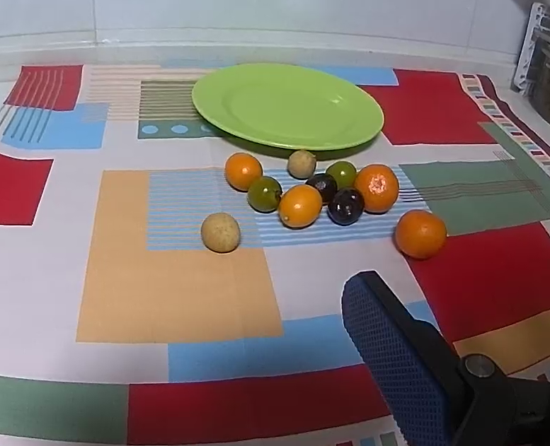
Depth estimate for point column 84, row 347, please. Measure in inches. Answer in JSON. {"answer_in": 9.2}
Now find how far point column 403, row 119 is from point column 323, row 349. Measure in inches. Answer in JSON. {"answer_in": 13.9}
depth from camera for point column 323, row 349
Measure in inches. Answer in JSON. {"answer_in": 10.4}
What's the distance to point column 403, row 119 from the camera position, in inches? Answer in JSON. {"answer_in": 20.5}
As seen in the photo, which lies farther from the camera: point column 419, row 284 or point column 309, row 128? Answer in JSON. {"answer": "point column 309, row 128"}
From the camera's viewpoint, is point column 392, row 392 closer in than point column 187, row 438? Answer in JSON. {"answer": true}
Let me check the distance from point column 187, row 438 to point column 84, row 347. Measure in inches. Answer in JSON. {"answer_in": 3.2}
Length of the straight line joining point column 309, row 128 and point column 419, row 284, in inches? Answer in JSON. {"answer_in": 8.6}
